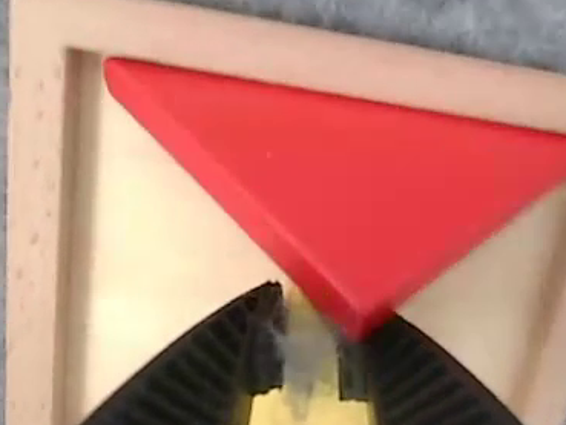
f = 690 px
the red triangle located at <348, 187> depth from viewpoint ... 13 centimeters
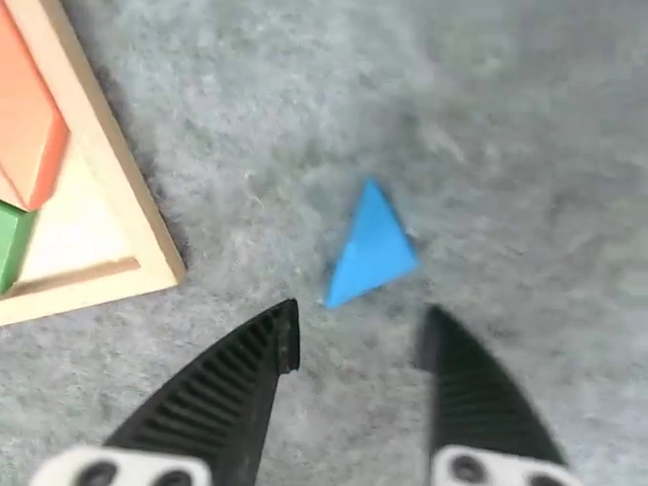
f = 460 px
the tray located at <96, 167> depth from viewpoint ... 15 centimeters
